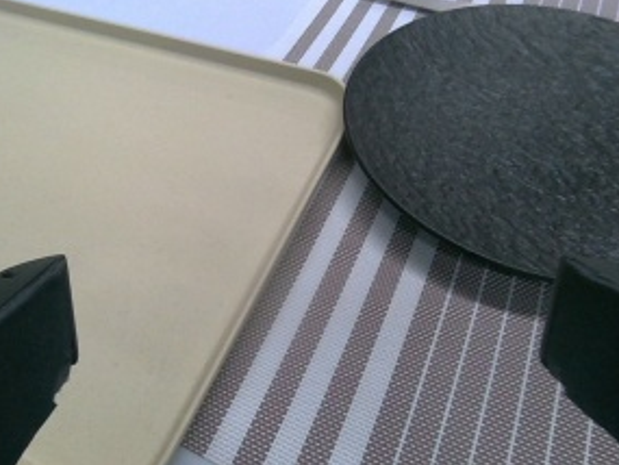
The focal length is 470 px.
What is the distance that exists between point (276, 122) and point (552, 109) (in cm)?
16.1

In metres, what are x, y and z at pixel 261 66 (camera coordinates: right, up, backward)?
(-0.033, 0.110, -0.312)

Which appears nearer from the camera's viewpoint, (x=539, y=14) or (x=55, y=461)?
(x=55, y=461)

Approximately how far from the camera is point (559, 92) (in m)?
0.298

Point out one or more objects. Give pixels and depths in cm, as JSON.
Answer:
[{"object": "placemat", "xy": [379, 361], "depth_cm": 21.2}, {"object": "plate", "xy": [552, 120], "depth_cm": 28.6}]

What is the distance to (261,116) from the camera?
0.296 meters

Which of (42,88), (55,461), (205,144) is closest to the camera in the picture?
(55,461)

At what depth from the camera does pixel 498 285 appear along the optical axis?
0.772 feet

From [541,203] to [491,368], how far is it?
91 mm

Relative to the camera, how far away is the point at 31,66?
12.86 inches

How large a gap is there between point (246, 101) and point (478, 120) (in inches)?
5.55

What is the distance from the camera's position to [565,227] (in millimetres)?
242

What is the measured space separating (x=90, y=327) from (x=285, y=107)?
0.175 meters

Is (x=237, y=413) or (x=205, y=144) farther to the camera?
(x=205, y=144)

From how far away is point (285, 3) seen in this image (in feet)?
1.240

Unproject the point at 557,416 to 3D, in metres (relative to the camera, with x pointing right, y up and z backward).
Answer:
(0.100, -0.075, -0.202)

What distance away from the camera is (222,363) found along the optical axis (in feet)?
0.666

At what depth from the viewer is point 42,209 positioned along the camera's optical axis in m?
0.255
